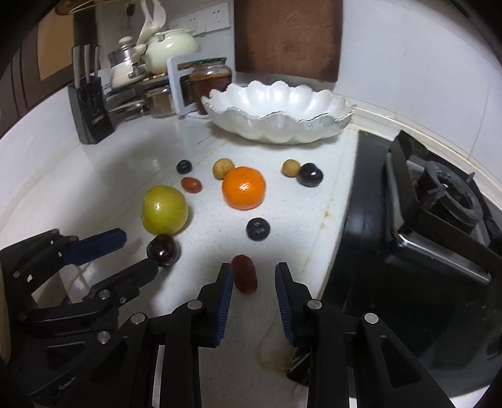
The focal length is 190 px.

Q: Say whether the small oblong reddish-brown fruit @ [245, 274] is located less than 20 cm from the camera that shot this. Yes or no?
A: yes
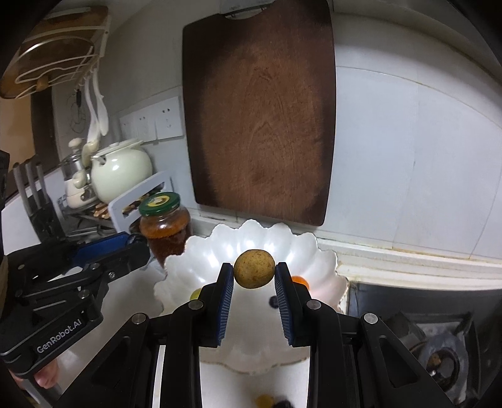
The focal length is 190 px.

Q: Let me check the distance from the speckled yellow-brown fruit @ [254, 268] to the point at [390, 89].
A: 31.1 cm
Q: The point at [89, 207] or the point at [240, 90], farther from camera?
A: the point at [89, 207]
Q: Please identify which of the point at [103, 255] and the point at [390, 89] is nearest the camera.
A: the point at [103, 255]
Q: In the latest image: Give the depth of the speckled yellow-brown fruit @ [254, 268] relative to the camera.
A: 11.5 cm
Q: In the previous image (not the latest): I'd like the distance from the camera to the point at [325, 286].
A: 13.6 cm
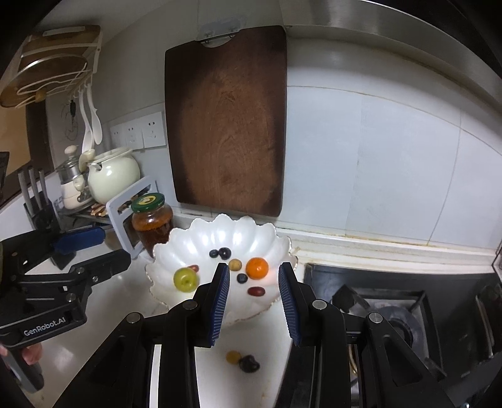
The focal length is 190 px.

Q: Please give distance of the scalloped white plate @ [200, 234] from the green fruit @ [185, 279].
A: 14.2 cm
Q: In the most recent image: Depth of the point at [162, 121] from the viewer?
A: 39.8 cm
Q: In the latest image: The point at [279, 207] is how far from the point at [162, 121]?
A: 35.1 cm
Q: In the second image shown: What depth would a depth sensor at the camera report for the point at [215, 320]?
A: 7.2 cm
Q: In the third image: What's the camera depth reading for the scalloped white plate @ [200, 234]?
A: 44.5 cm
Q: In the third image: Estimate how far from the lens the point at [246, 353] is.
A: 24.5 cm
